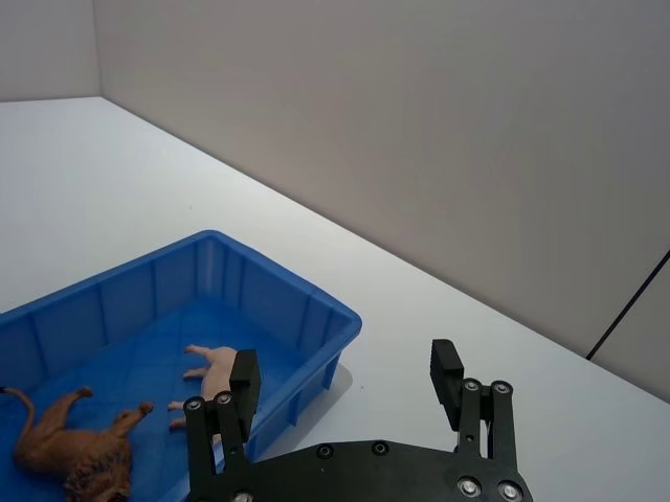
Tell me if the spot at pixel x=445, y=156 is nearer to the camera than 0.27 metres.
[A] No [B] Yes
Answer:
A
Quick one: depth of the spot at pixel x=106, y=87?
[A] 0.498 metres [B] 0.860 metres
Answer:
B
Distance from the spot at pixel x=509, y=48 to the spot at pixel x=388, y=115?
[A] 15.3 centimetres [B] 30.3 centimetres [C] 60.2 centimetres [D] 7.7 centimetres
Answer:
A
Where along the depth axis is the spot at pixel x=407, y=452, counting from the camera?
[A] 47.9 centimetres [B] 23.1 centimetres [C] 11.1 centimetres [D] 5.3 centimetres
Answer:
C
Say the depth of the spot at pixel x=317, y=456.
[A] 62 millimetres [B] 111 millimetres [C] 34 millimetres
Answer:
B
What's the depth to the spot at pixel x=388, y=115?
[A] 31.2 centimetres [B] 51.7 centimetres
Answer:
B
